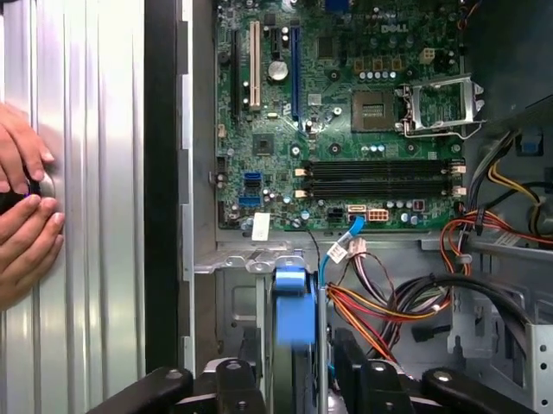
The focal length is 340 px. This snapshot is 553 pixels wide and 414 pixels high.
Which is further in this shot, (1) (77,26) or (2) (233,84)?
(1) (77,26)

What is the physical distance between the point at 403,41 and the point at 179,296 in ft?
1.05

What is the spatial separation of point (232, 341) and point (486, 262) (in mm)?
270

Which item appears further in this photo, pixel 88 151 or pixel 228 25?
pixel 88 151

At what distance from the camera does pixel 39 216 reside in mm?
358

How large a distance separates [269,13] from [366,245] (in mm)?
260

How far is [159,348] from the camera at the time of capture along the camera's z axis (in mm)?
192

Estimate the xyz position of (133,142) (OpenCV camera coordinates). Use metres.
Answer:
(-0.157, -0.076, 0.374)

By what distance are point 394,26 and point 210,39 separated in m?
0.18

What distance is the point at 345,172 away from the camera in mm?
338

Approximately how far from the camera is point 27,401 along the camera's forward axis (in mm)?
377

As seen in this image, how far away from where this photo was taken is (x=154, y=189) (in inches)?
7.59

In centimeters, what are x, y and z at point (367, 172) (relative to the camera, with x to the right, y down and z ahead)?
(9.0, -3.8, 33.7)

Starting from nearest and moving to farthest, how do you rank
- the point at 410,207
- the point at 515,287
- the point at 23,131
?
1. the point at 515,287
2. the point at 410,207
3. the point at 23,131

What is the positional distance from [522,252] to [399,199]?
0.381 ft

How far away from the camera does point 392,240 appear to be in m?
0.35

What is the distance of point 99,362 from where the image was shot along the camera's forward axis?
0.37 meters

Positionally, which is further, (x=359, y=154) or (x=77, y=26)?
(x=77, y=26)

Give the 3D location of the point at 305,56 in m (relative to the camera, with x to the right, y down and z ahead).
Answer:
(0.030, -0.159, 0.347)

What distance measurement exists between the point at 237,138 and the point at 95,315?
0.25 metres

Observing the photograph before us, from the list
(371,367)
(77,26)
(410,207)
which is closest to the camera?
(371,367)

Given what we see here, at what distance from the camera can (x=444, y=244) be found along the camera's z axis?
0.34m

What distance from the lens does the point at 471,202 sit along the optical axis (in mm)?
325
